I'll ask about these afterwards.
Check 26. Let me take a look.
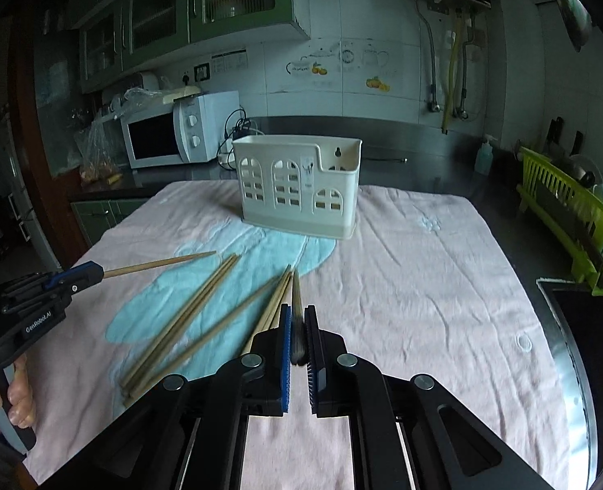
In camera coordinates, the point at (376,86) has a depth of 0.853 meters.
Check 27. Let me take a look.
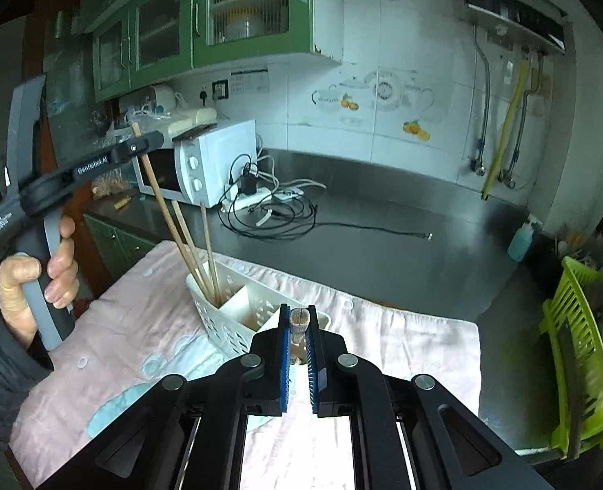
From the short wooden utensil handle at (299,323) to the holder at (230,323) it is 0.194 meters.
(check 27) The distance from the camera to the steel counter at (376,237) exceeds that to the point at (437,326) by 0.269 meters.
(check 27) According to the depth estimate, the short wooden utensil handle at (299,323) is 0.106 meters from the camera.
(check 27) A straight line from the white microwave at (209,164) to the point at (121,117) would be 0.760 meters long.
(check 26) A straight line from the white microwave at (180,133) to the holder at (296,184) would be 0.629 meters long.
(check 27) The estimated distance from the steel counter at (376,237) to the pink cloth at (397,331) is 0.326 meters.
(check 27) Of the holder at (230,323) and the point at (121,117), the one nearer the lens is the holder at (230,323).
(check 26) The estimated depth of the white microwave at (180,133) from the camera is 0.733 meters.
